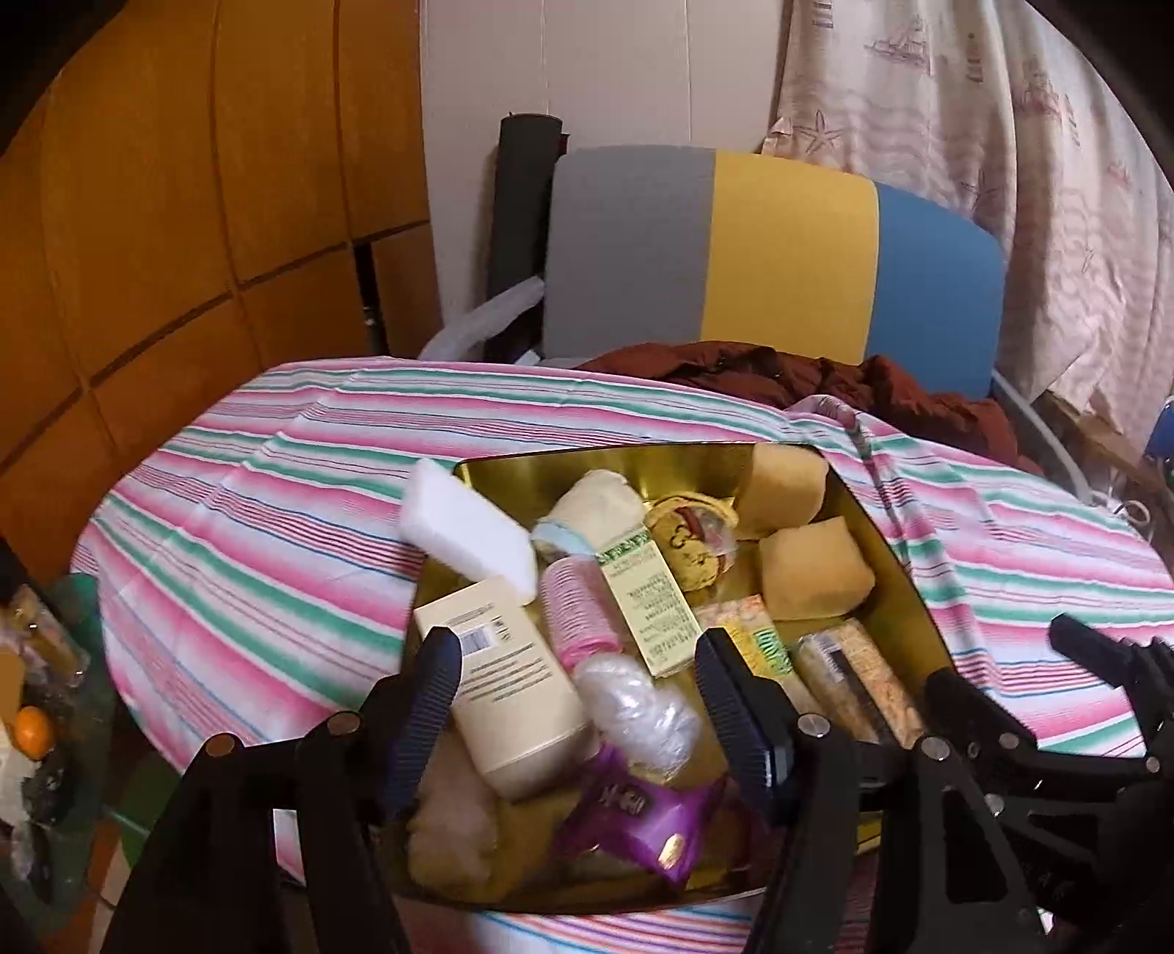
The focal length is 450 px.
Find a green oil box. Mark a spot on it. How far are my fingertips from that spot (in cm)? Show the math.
Where the fingertips would meet: pixel (576, 631), depth ~ 13.1 cm
Green oil box: pixel (646, 599), depth ~ 21.5 cm
Ahead = object depth - fingertip depth = 21.5 - 13.1 = 8.4 cm
Right of the fingertips ~ 3.4 cm
Down from the fingertips ~ 0.7 cm
Total distance = sqrt(ahead**2 + right**2 + down**2) = sqrt(8.4**2 + 3.4**2 + 0.7**2) = 9.1 cm
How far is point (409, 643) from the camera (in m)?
0.20
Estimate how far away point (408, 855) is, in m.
0.14
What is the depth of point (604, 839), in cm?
14.4
